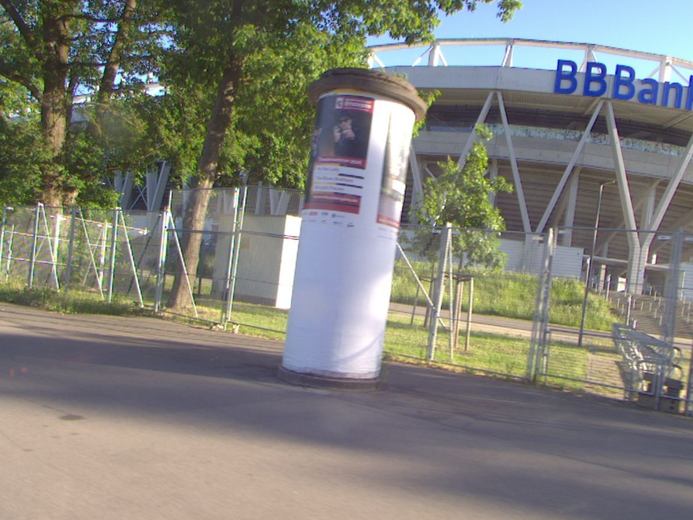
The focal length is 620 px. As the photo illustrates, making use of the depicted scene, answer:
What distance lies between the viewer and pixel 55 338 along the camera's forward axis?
10.3 m

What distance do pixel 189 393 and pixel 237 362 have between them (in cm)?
257

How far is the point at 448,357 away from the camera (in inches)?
514

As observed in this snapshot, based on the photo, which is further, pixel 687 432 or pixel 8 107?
pixel 8 107

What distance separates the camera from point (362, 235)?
815 centimetres

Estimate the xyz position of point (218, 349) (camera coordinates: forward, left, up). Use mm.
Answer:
(10921, 2217, -1510)

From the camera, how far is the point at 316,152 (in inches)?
334

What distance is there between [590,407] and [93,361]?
707cm

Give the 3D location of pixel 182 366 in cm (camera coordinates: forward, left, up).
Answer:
(880, 227, -145)

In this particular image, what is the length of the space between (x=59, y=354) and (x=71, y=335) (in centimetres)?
217

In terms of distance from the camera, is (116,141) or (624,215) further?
(624,215)

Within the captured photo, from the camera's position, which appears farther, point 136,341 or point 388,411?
point 136,341

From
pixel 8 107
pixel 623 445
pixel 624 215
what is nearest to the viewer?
pixel 623 445

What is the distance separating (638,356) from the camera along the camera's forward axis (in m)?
11.6

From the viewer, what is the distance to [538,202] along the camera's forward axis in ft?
234

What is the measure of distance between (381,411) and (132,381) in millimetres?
2924

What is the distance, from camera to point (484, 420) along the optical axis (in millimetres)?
7083

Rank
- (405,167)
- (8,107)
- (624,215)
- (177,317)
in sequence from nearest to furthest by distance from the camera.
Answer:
(405,167) < (177,317) < (8,107) < (624,215)

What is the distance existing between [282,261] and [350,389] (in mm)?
16715

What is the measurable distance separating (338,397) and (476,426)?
179 centimetres

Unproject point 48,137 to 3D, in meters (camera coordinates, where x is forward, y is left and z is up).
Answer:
(23.47, 10.62, 4.17)

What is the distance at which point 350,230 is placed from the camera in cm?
813

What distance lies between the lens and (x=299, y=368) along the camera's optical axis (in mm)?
8185
